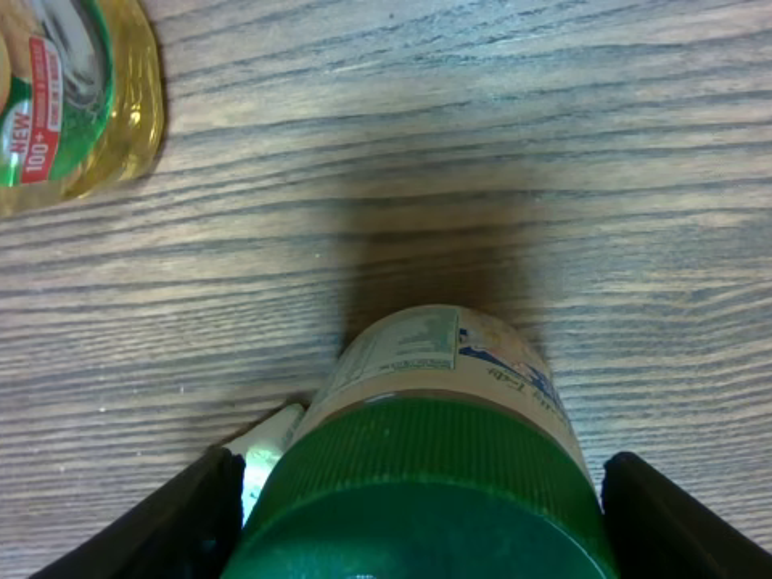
Looking at the image, how far left or right of the fingertips is the bottle at x=45, y=111? Roughly is fine.

8 cm left

How far should I advance the hand so its fingertips are level with the bottle at x=45, y=111? Roughly is fine.

3 cm

Find how much the bottle at x=45, y=111 is above or below the end effector axis, per the wrist camera. Roughly is fine.

6 cm up

What's the distance between the gripper's fingertips and the green lid at x=425, y=489? Roughly is fine.

3 cm

